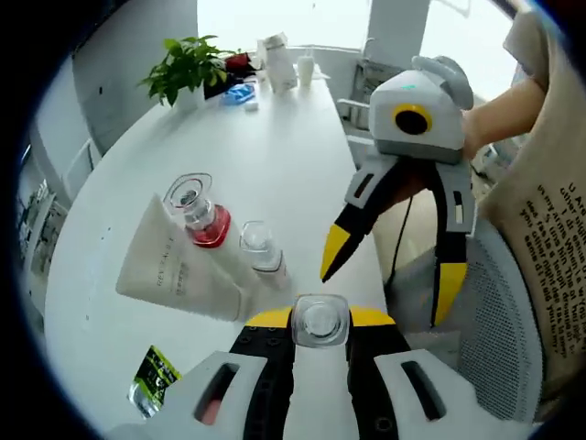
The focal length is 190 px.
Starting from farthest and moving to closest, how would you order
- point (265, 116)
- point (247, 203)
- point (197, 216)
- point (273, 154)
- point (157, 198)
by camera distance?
point (265, 116) → point (273, 154) → point (247, 203) → point (197, 216) → point (157, 198)

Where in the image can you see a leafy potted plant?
[186,65]

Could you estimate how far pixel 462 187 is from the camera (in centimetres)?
11.3

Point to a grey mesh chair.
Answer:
(499, 321)

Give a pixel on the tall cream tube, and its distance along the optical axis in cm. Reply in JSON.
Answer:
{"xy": [175, 266], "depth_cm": 9.7}

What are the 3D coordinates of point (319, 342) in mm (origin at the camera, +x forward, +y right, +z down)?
(82, 3, 57)

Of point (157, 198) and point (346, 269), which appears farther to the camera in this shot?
point (346, 269)

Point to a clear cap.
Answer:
(320, 320)

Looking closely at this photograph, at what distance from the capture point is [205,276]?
0.423ft

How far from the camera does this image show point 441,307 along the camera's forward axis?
102mm

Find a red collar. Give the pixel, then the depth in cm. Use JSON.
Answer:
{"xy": [212, 231], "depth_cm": 13.7}

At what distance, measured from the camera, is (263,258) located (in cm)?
15.1

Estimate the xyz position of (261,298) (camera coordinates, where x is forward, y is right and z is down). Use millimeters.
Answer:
(232, -66, 95)

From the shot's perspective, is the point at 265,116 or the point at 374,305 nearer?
the point at 374,305

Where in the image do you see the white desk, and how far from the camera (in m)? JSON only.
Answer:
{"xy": [275, 156], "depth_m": 0.393}

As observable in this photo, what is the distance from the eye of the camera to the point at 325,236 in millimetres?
288

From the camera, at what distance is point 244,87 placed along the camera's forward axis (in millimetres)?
581

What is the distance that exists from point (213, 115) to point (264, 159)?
38.0 cm

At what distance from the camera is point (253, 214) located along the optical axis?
0.30 metres

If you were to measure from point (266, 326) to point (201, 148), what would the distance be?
499mm

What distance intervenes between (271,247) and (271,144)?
341mm

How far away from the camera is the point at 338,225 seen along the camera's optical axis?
6.46 inches

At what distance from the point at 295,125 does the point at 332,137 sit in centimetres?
11.8
